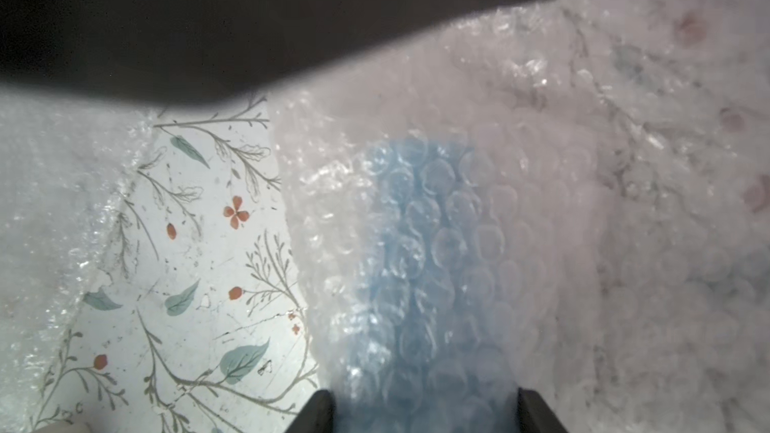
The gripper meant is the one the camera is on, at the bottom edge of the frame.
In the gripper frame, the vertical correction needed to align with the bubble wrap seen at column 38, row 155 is 0.028 meters up.
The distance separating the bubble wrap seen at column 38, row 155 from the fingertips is 0.273 meters.
